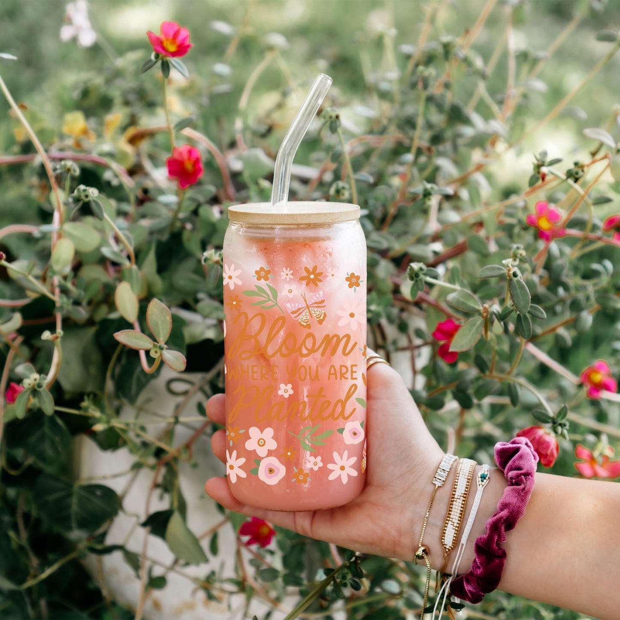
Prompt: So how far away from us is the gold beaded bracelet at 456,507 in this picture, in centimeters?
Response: Roughly 56.5 cm from the viewpoint.

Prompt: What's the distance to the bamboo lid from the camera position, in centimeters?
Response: Approximately 50.5 cm.

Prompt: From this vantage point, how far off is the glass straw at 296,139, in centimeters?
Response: Depth: 53.1 cm.

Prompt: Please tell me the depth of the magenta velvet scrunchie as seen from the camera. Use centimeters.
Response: Close to 54.3 cm.

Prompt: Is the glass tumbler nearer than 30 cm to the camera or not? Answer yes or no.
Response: No.

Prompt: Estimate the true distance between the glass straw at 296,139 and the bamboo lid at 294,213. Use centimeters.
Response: About 4.8 cm, straight-line.

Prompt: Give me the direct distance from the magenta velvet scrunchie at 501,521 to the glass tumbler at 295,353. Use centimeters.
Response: About 14.2 cm, straight-line.

